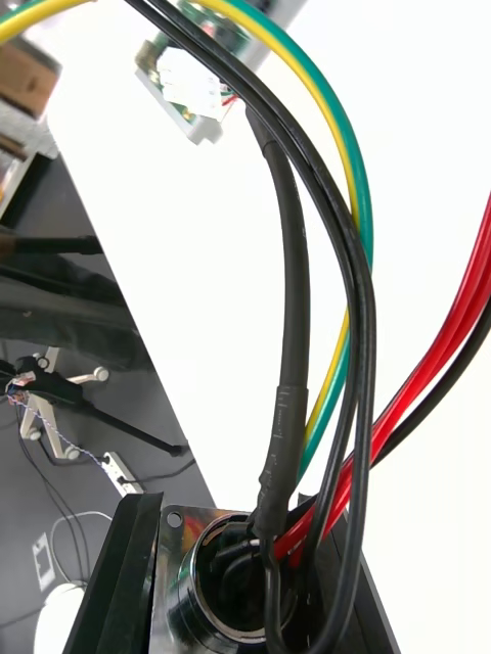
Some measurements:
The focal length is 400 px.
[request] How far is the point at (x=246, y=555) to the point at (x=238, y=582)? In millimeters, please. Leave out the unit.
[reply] 6
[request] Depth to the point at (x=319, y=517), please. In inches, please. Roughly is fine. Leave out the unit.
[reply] 3
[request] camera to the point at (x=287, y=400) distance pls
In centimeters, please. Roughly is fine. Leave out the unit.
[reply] 8
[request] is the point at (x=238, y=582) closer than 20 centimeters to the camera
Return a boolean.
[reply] True
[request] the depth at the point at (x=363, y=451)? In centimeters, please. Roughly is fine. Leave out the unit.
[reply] 8
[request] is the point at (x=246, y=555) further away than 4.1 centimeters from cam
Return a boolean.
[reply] True
